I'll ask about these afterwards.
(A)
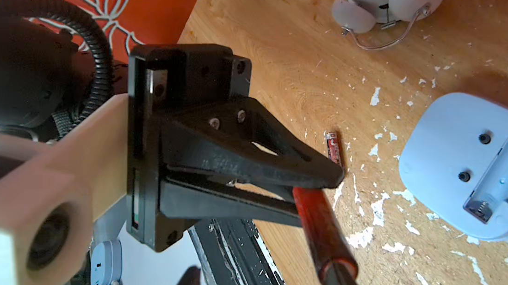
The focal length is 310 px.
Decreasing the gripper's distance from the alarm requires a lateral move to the right.
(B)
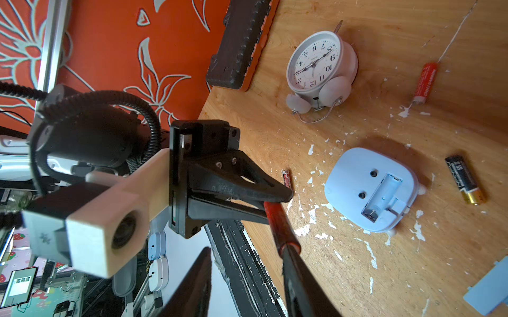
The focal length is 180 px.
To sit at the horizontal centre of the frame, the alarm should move left.
